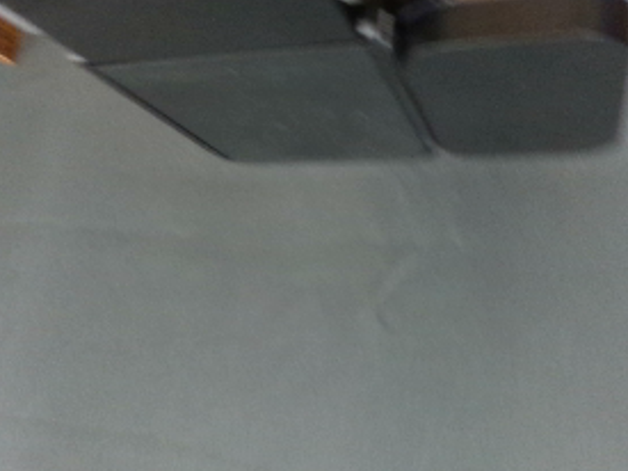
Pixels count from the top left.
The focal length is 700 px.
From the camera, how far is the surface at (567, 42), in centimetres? about 22.5 centimetres
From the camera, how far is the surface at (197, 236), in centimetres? about 50.1 centimetres
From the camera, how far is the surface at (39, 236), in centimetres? about 54.8 centimetres
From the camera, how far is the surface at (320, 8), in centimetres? about 21.2 centimetres
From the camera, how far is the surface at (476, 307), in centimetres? about 42.0 centimetres
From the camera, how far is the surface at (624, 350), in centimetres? about 39.3 centimetres
